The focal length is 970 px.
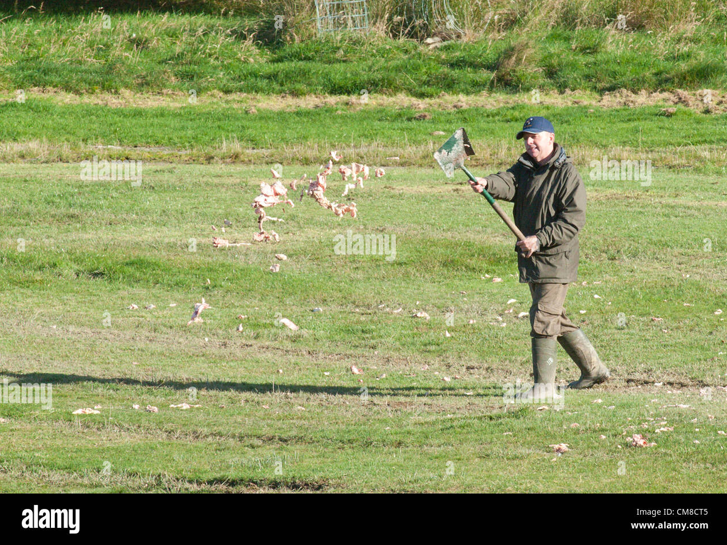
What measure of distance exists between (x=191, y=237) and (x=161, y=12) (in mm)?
25999

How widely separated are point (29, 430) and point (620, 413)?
4739mm

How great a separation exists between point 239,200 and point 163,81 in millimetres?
13693

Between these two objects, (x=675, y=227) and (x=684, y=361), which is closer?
(x=684, y=361)

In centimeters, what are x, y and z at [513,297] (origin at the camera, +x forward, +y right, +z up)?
(1335, 207, -35)

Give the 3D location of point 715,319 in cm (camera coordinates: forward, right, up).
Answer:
(1185, 431, -57)

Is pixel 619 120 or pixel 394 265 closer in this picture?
pixel 394 265

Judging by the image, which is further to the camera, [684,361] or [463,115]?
[463,115]

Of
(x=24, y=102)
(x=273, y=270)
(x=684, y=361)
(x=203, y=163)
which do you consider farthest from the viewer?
(x=24, y=102)

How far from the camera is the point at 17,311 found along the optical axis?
13054 millimetres

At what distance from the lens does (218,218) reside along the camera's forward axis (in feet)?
57.4

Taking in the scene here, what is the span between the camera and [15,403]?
28.4 feet

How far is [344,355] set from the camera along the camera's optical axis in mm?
11078

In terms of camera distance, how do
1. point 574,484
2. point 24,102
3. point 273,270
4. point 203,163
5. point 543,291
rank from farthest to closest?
point 24,102 > point 203,163 > point 273,270 > point 543,291 > point 574,484

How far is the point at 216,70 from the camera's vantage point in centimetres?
3179

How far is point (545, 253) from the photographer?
806 cm

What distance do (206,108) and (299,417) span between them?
70.2ft

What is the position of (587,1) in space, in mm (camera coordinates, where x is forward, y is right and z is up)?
(34644, 8004, 9702)

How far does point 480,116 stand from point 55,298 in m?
15.6

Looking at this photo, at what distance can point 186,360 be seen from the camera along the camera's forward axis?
422 inches

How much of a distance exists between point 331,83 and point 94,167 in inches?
420

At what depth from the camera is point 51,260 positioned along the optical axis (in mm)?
15077

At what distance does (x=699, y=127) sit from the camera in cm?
2455
